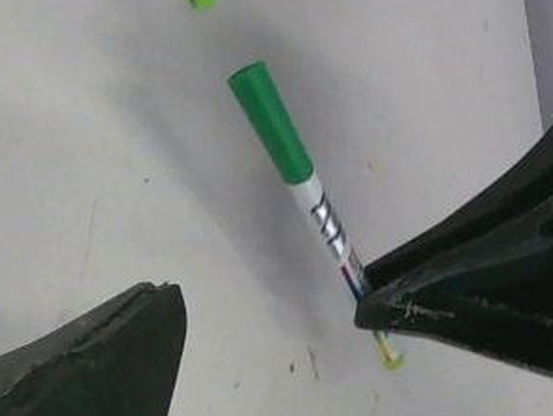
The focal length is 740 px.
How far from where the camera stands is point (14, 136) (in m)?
0.201

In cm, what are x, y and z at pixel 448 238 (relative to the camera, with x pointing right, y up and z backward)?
(6.1, -1.1, -25.6)

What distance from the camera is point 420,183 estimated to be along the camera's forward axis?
43.1 cm

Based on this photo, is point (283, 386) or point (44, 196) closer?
point (44, 196)

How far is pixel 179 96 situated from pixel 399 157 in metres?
0.183

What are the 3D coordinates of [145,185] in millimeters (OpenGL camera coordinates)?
(-40, 7, -238)

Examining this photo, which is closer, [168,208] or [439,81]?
[168,208]

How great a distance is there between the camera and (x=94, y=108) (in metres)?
0.226

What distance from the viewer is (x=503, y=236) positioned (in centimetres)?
23.7

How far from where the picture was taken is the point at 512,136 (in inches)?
24.81

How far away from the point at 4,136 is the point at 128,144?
44 mm

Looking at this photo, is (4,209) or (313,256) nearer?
(4,209)

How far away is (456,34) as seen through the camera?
1.764 ft

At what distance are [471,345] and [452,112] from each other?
0.270m

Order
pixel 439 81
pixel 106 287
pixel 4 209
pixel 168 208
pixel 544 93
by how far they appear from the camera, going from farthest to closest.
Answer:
pixel 544 93
pixel 439 81
pixel 168 208
pixel 106 287
pixel 4 209

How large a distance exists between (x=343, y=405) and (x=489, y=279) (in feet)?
0.328

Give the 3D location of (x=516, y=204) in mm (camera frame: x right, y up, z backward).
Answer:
(82, 1, -245)

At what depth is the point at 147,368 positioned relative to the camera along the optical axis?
13.4cm

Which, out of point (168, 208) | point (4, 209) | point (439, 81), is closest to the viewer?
point (4, 209)

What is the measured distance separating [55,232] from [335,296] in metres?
0.150

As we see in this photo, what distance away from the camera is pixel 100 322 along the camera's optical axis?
0.120 metres

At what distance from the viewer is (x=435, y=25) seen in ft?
1.638

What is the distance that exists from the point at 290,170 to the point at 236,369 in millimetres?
77
